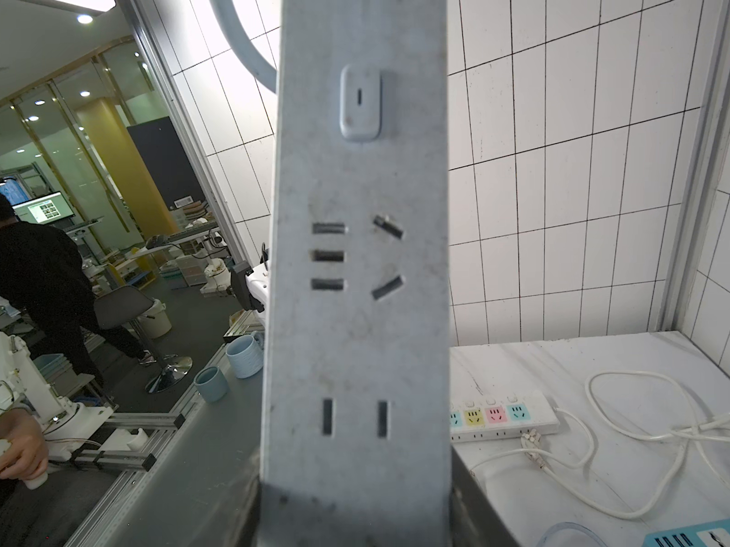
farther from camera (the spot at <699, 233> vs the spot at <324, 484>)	spot at <699, 233>
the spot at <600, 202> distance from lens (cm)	65.9
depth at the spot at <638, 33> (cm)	52.9
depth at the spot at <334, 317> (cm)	7.2
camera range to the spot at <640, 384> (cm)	62.3
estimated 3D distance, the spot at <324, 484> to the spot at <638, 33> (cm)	77.9
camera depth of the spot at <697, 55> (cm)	53.1
